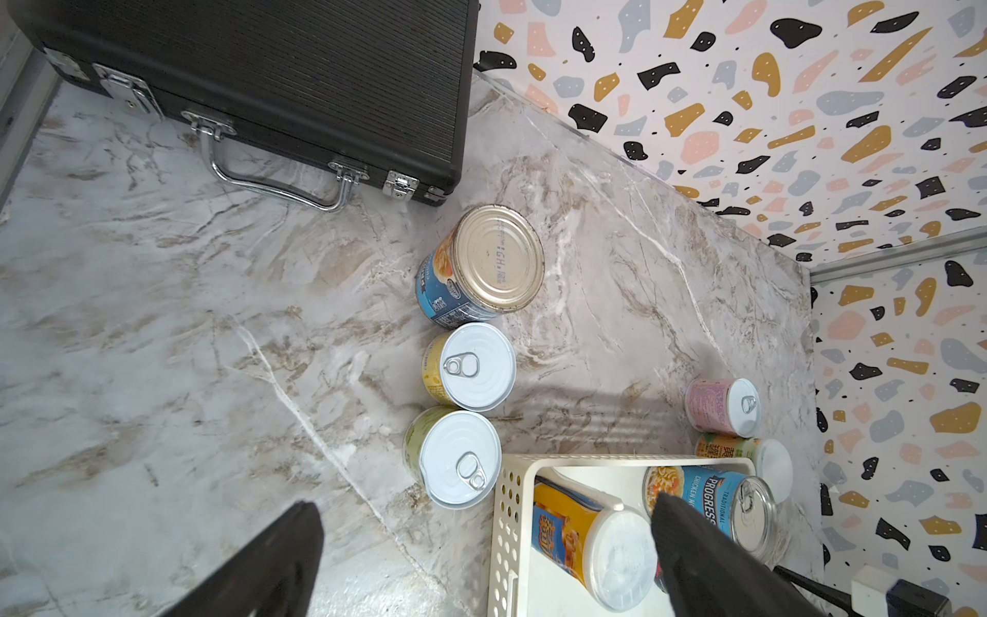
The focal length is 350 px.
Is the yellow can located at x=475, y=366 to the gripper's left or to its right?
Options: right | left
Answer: left
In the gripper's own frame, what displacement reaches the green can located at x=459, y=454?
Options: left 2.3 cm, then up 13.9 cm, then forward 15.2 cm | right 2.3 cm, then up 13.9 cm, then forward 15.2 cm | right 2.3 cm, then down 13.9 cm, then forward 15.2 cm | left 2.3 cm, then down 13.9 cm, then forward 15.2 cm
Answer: left 2.3 cm, then down 13.9 cm, then forward 15.2 cm
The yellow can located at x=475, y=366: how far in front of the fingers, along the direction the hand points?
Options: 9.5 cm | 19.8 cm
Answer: 19.8 cm
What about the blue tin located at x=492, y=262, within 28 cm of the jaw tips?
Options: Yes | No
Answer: Yes
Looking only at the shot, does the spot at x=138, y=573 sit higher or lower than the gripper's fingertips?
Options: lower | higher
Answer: lower
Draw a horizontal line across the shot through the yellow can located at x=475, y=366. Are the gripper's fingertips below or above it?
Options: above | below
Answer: below
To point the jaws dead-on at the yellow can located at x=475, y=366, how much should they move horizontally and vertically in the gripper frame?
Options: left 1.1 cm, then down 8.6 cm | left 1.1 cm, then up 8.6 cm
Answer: left 1.1 cm, then down 8.6 cm
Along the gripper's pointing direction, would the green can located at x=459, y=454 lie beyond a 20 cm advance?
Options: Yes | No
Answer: No
